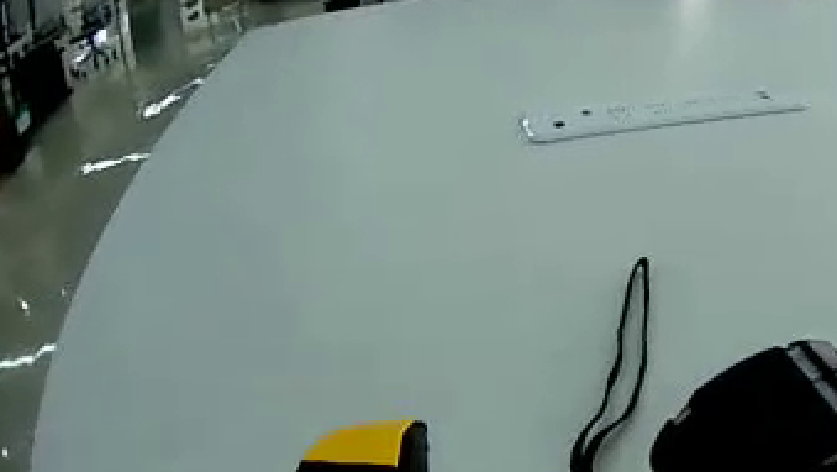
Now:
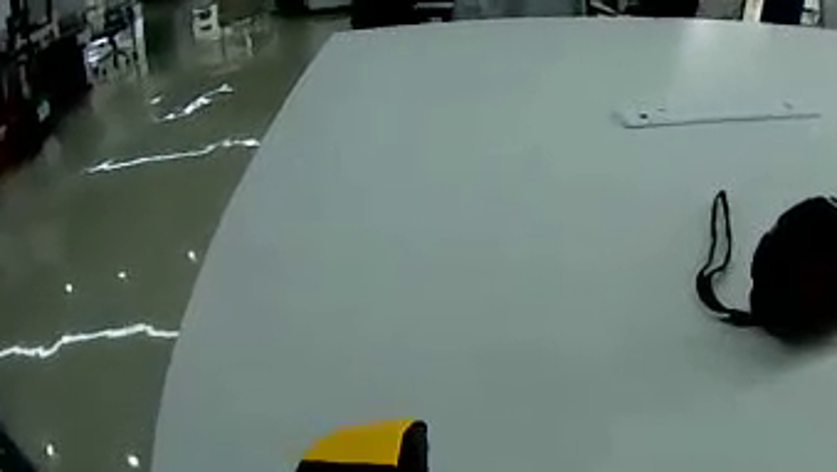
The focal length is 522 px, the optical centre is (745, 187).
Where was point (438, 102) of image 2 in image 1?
[320, 119]
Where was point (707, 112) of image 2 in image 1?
[655, 112]
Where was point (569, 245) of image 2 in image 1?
[411, 367]
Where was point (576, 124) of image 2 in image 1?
[473, 142]
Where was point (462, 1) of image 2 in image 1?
out of view
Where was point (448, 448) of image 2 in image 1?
out of view
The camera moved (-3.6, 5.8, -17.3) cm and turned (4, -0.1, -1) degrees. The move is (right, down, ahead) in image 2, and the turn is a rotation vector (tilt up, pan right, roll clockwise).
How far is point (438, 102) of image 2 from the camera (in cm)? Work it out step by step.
Match in image 1: (320, 119)
Lens distortion: too large to triangulate
Estimated depth ~ 56.3 cm
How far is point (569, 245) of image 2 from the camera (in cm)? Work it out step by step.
Match in image 1: (411, 367)
Lens distortion: too large to triangulate
Estimated depth ~ 38.0 cm
